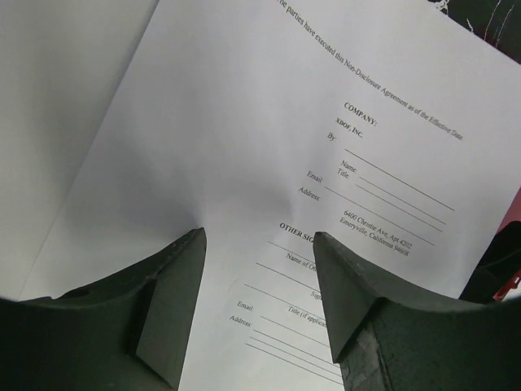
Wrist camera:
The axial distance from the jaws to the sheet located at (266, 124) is forty-one millimetres.
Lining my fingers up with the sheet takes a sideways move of four millimetres to the right.
